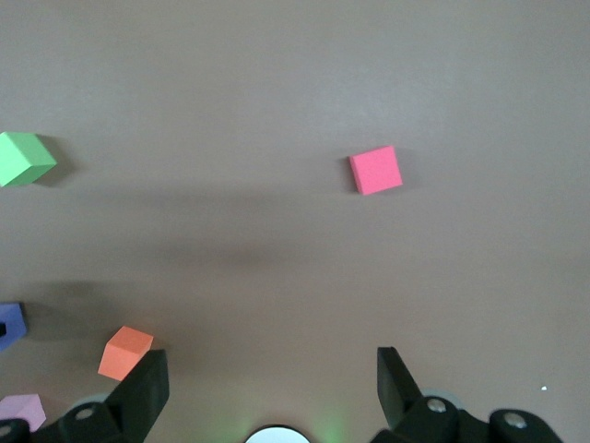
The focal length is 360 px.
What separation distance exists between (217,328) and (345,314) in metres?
0.23

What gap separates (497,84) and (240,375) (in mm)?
665

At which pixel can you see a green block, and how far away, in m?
[26,158], 0.528 m

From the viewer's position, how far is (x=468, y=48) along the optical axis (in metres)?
0.53

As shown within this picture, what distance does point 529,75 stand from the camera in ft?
1.77

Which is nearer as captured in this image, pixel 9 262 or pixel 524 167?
pixel 524 167

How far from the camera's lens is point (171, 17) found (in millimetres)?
537

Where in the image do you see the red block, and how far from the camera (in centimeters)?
[376,169], 53.0 centimeters

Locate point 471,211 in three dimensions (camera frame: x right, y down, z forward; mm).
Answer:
(290, -19, 590)

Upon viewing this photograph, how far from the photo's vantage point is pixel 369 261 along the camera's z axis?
61.6cm

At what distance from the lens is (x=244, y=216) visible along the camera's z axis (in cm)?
60.5

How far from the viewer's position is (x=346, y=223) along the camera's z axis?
0.60 m

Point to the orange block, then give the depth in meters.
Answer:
(125, 352), 0.599 meters

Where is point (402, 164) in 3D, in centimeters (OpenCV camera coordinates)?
(17.0, -9.4, 57.7)

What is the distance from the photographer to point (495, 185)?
0.58 m

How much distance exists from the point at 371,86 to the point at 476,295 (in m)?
0.40

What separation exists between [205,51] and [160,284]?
399mm

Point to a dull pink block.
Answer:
(19, 407)

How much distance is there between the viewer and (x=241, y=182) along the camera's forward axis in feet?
1.94

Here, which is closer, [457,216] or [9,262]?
[457,216]

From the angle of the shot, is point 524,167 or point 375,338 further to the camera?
point 375,338
